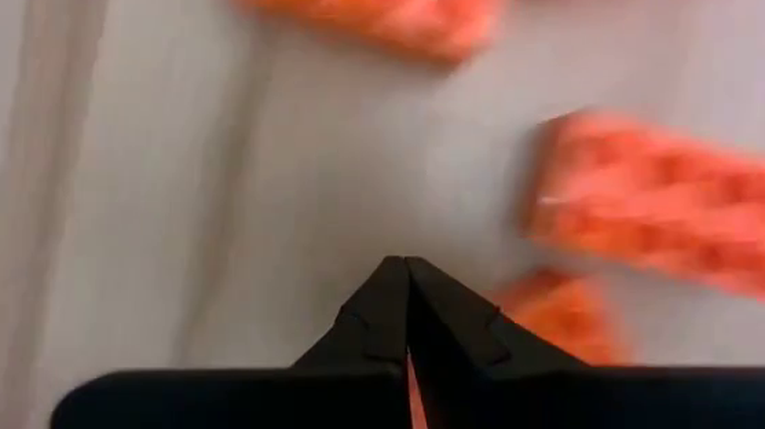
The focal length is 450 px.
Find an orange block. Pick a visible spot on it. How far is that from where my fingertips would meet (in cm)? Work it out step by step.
Where the fingertips would meet: pixel (405, 275), depth ≈ 10.9 cm
Orange block: pixel (665, 204), depth ≈ 9.9 cm
Ahead = object depth − fingertip depth = 9.9 − 10.9 = -1.0 cm
Right of the fingertips ≈ 5.7 cm
Down from the fingertips ≈ -1.7 cm
Total distance = √(ahead² + right² + down²) = √((-1.0)² + 5.7² + (-1.7)²) = 6.0 cm
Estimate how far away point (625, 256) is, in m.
0.10
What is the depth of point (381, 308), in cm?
7.8
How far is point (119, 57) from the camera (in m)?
0.12
